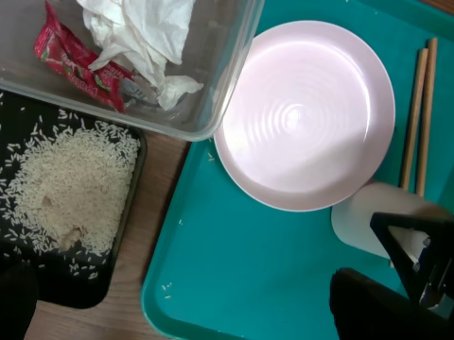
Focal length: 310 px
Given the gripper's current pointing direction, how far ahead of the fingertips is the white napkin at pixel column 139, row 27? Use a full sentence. The white napkin lies ahead of the gripper tips, along the gripper axis, by 21.0 centimetres.
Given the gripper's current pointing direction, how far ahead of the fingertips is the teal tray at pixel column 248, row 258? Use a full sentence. The teal tray lies ahead of the gripper tips, along the gripper axis, by 19.1 centimetres.
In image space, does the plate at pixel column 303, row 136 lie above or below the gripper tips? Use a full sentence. In the image, the plate at pixel column 303, row 136 is above the gripper tips.
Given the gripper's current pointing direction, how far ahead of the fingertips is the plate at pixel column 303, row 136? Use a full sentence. The plate at pixel column 303, row 136 lies ahead of the gripper tips, along the gripper axis, by 23.6 centimetres.
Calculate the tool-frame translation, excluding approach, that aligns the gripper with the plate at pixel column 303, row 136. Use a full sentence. The sideways and vertical offset from the gripper's axis to the plate at pixel column 303, row 136 is 12.3 centimetres right and 3.7 centimetres down.
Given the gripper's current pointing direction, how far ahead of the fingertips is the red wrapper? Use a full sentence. The red wrapper lies ahead of the gripper tips, along the gripper axis, by 19.9 centimetres.
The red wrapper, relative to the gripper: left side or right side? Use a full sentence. In this image, the red wrapper sits on the gripper's left.
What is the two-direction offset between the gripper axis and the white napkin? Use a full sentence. Before approaching the white napkin, the arm must first move 3.9 centimetres left and 6.7 centimetres up.
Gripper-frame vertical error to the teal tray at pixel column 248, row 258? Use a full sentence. The TCP, moving up or down in the gripper's frame to center on the teal tray at pixel column 248, row 258, needs to go 16.4 centimetres down.
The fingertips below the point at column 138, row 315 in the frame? No.
